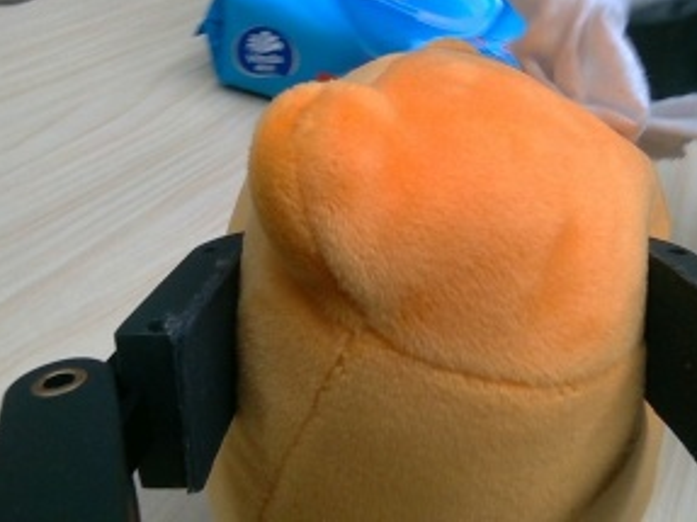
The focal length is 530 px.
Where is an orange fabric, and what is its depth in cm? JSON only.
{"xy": [445, 280], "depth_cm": 6.5}
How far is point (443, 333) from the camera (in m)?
0.066
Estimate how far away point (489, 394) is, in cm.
6.7
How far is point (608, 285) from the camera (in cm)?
7.4
